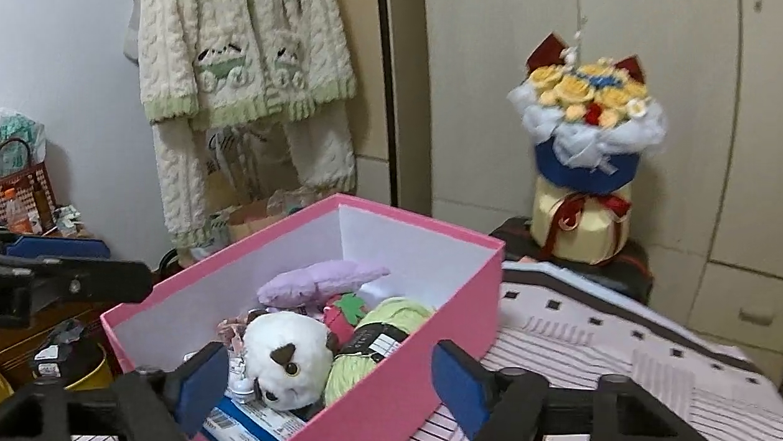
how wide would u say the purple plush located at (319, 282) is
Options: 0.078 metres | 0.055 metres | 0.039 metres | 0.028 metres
0.039 metres
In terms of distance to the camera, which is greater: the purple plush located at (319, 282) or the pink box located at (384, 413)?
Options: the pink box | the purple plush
the purple plush
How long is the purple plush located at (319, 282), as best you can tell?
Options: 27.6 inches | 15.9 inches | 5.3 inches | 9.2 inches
5.3 inches
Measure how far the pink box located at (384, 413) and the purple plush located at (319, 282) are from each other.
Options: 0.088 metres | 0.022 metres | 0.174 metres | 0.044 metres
0.174 metres
